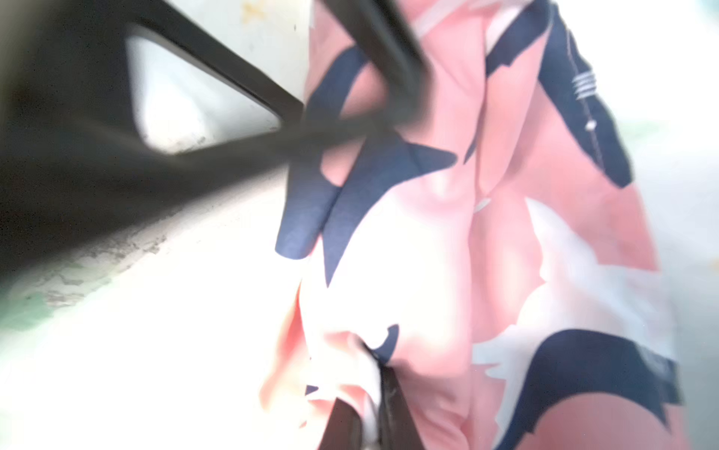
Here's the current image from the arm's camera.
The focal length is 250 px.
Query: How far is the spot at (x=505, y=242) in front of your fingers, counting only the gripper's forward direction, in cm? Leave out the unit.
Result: 3.2
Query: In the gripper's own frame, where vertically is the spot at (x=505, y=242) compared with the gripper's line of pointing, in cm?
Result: 3.5 up
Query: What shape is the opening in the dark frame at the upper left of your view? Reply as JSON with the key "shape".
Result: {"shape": "triangular"}
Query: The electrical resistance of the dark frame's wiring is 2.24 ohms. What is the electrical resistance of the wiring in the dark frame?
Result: 2.24 ohms
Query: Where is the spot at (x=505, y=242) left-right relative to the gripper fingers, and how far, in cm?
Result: 6.1 right
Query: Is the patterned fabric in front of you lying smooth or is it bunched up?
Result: It is bunched up, with folds and creases running through it.
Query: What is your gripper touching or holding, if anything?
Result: It is pinching a piece of patterned fabric at the bottom of the view.
